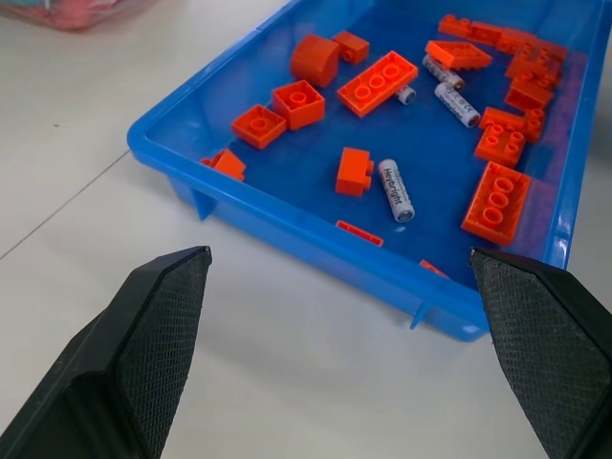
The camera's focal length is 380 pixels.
For this image, is point (479, 220) less than 5 inches away from the camera? Format: JSON
=> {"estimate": false}
Which of these is closer to the viewer: point (364, 222) or point (448, 83)? Format: JSON
=> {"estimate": "point (364, 222)"}
Depth of point (194, 94) from the viewer? Use inches. Roughly is fine. Format: JSON
=> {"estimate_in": 9}
Work out how far point (18, 287) is from the camera's viewpoint. Use inches. Roughly is fine. Format: JSON
=> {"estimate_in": 9}
distance from point (194, 94) to point (18, 287)? Use inches. Roughly is fine. Format: JSON
=> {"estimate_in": 6}
How much distance separates the camera from point (363, 371)? Use inches. Roughly is fine. Format: JSON
=> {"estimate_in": 8}
What's the camera's distance to point (362, 368)? Use inches. Roughly is fine. Format: JSON
=> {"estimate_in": 8}
